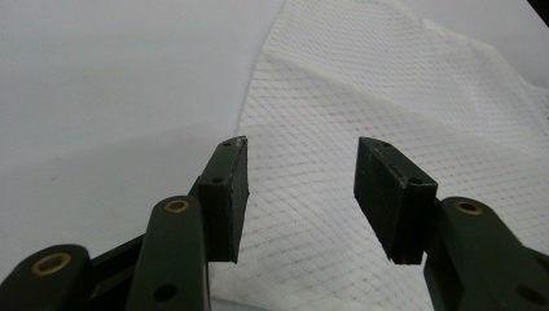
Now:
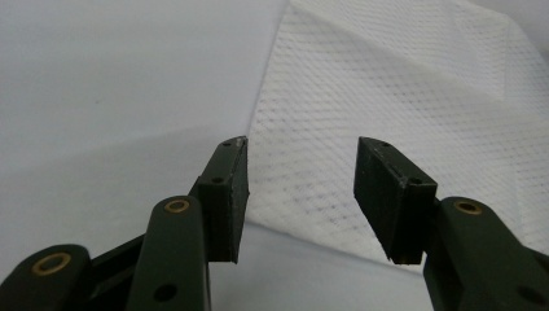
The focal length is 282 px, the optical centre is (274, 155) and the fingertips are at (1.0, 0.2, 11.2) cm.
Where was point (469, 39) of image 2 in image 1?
[452, 72]
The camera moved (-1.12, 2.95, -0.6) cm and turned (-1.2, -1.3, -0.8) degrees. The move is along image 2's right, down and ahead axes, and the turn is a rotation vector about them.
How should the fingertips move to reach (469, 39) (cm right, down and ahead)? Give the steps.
Same point in image 1: (452, 72)
Lens distortion: small
With the camera's turn undone = (452, 72) rotated by (1.2, 1.3, 0.8) degrees = (463, 67)
Disparity in y = 67 - 39 = 28 px
Pixels from centre = 67 - 155 = -88 px
Depth = (focal length * move down - pixels from centre * move ahead) / disparity = (282 * 2.95 - (-88) * (-0.6)) / 28 = (831.9 - 52.8) / 28 = 779.1 / 28 = 27.8 cm
Right of the camera: about 19.4 cm
Down from the camera: about -11.6 cm
Offset = (right, down, depth) - fingertips = (19.4, -11.6, 27.8) - (1.0, 0.2, 11.2) = (18.4, -11.8, 16.6) cm
Between the fingers? no
